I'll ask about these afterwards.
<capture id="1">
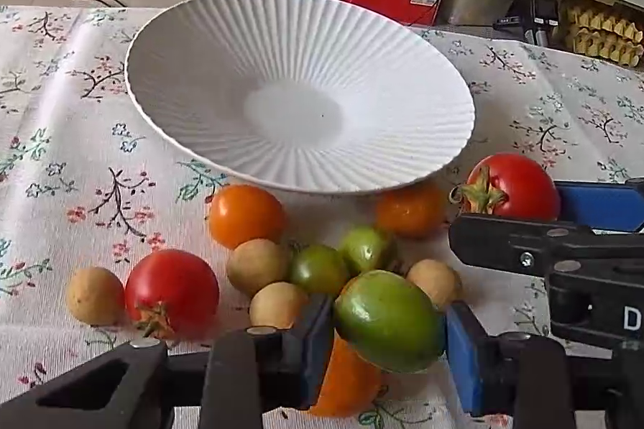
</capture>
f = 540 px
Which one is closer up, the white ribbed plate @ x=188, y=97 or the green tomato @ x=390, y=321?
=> I'd say the green tomato.
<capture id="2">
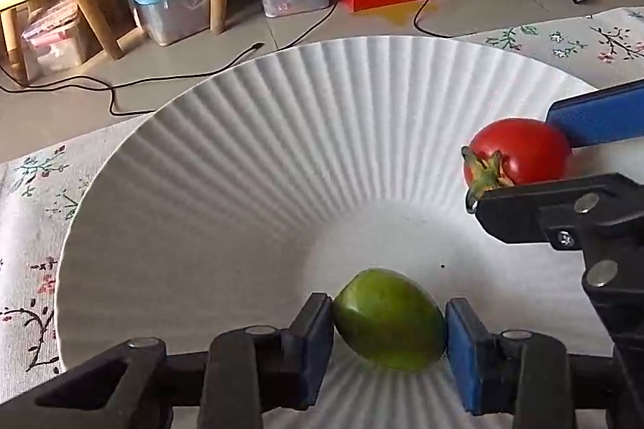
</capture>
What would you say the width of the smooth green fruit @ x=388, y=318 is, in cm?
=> Around 3.4 cm, I'd say.
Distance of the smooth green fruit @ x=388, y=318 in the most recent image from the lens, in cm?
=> Around 14.2 cm.
